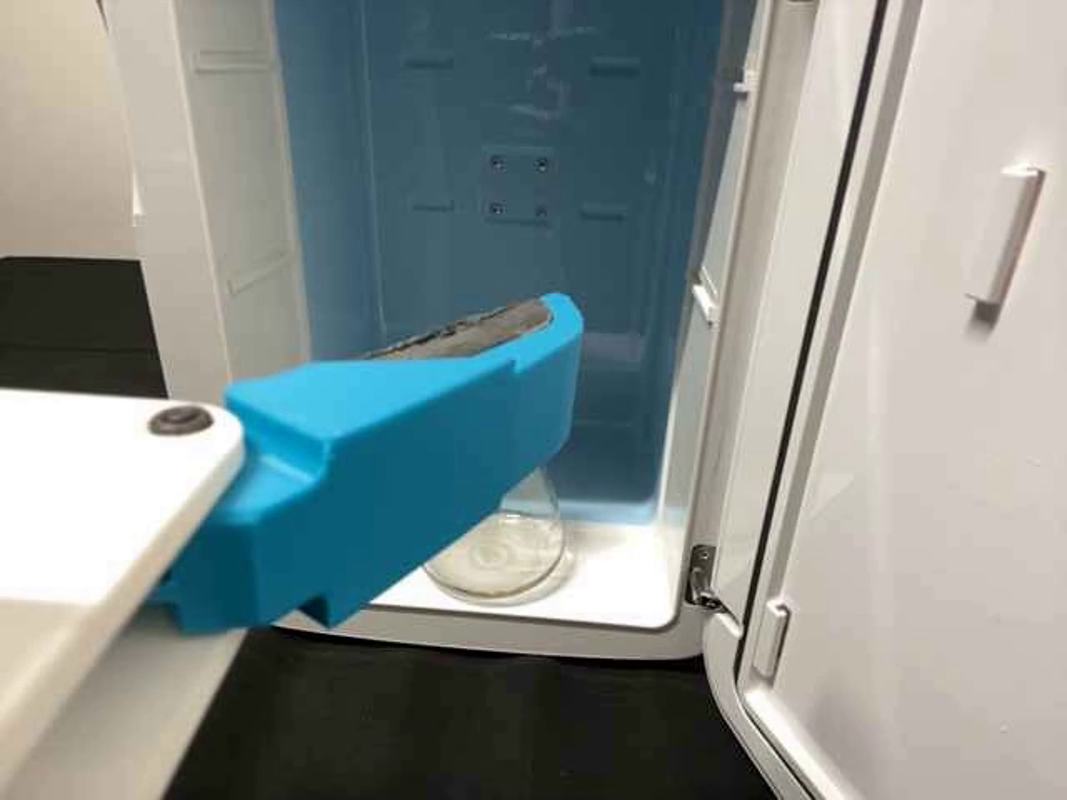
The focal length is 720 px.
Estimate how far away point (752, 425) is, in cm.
28.8
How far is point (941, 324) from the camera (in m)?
0.207
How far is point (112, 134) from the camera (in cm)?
94.1
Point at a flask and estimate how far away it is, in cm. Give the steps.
Location: (502, 559)
Edges: (463, 599), (560, 517)
Size in the image = √((560 - 463)² + (599 - 517)²) = 127 px
True size ≈ 6.9 cm
Distance = focal length × true size / size in the image = 720 × 6.9 / 127 = 39.1 cm
